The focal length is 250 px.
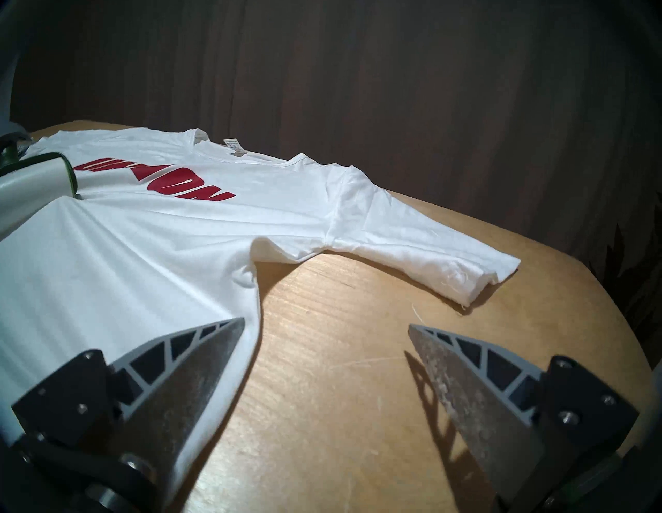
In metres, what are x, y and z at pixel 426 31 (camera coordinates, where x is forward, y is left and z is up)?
(0.683, -0.318, 0.718)

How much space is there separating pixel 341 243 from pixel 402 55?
2.906ft

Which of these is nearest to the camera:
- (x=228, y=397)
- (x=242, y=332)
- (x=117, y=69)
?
(x=228, y=397)

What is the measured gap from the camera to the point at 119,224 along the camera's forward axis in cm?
16.8

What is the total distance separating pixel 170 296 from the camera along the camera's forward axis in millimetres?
124

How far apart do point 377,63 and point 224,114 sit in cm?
65.6

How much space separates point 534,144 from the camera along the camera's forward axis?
0.70 m

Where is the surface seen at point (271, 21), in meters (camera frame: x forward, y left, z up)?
(0.798, 0.208, 0.868)

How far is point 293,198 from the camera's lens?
0.27 meters

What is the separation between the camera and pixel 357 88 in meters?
0.85

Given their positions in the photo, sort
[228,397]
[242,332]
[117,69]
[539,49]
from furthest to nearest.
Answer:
1. [117,69]
2. [539,49]
3. [242,332]
4. [228,397]

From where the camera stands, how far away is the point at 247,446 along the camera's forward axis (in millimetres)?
78

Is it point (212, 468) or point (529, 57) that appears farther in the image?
point (529, 57)

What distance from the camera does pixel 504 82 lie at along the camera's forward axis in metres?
0.66

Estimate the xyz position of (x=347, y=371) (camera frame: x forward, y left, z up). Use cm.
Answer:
(11.2, -0.9, -5.3)

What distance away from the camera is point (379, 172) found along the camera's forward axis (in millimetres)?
958

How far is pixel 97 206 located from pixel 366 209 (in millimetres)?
253

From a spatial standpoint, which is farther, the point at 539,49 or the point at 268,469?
the point at 539,49

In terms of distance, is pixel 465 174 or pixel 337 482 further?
pixel 465 174

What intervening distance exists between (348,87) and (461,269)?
92.4cm

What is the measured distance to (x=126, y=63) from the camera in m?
0.99

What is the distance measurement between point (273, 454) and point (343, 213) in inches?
8.32

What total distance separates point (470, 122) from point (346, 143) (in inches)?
17.32
